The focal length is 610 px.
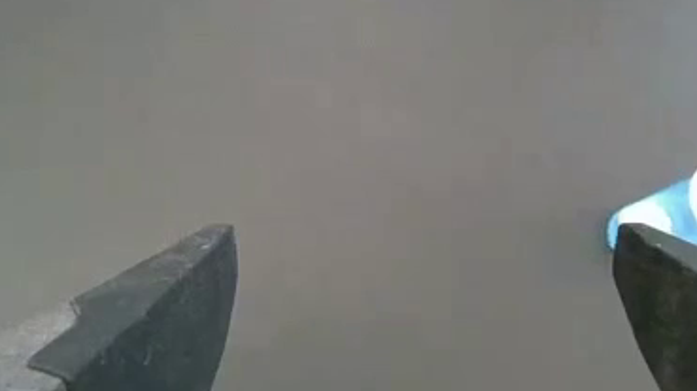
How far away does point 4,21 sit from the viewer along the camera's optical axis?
23.2cm

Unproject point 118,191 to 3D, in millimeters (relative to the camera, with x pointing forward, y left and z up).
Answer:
(221, 82, 2)

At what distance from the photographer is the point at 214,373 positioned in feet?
0.33

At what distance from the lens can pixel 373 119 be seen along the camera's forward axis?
0.24m

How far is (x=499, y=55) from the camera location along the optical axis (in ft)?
0.83

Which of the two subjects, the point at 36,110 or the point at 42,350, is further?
the point at 36,110

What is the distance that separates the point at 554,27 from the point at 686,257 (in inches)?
7.72

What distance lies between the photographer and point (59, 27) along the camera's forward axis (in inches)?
9.20

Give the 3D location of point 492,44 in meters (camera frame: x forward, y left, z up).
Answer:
(0.254, -0.061, 0.064)

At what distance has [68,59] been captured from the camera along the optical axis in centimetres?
23.1

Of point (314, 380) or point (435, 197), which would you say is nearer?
point (314, 380)

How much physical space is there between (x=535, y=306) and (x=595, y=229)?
0.134 feet

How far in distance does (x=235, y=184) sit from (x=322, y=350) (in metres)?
0.07

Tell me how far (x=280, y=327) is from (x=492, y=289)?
7.8 centimetres

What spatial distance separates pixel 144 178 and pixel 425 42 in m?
0.12

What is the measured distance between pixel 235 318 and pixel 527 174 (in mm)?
124

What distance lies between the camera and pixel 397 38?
0.25 m

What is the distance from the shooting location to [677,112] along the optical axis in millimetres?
256

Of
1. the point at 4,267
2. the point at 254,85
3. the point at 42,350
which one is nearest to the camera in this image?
the point at 42,350

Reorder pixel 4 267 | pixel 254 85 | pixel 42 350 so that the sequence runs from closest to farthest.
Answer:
pixel 42 350, pixel 4 267, pixel 254 85

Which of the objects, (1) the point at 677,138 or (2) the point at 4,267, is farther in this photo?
(1) the point at 677,138

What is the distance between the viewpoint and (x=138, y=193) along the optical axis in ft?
0.73

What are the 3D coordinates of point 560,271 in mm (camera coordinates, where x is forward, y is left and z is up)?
(233, -81, -29)
